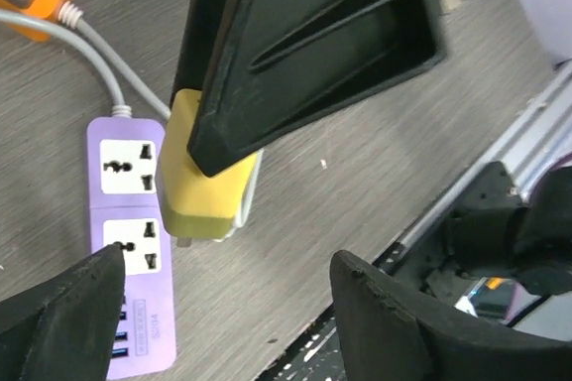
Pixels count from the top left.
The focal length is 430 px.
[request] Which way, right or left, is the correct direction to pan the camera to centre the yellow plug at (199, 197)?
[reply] left
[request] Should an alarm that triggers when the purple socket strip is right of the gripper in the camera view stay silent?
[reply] yes
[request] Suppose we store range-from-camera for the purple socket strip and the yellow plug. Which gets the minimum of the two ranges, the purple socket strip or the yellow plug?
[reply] the yellow plug
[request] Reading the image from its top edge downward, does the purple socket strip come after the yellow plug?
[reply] no
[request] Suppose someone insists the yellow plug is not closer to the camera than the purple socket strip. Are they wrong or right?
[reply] wrong
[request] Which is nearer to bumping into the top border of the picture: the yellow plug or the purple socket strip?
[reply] the purple socket strip
